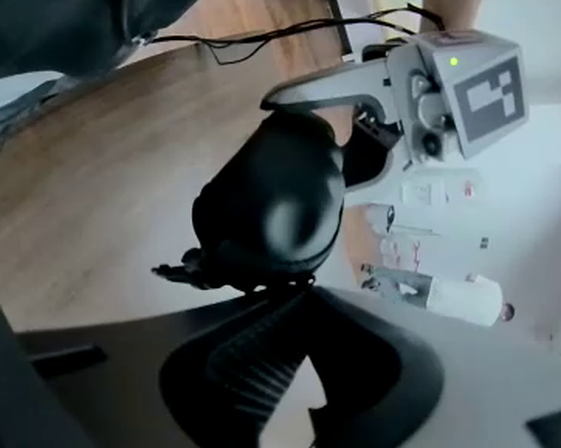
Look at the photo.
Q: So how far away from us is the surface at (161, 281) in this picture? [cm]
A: 32.4
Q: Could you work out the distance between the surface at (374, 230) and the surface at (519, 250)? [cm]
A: 188.5
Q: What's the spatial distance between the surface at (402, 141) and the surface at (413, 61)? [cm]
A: 6.7
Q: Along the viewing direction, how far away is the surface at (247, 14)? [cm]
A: 106.8
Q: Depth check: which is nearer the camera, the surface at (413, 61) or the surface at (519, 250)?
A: surface at (413, 61)
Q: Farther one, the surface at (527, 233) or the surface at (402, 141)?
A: surface at (527, 233)
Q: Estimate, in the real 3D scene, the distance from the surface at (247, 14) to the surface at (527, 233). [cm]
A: 347.1
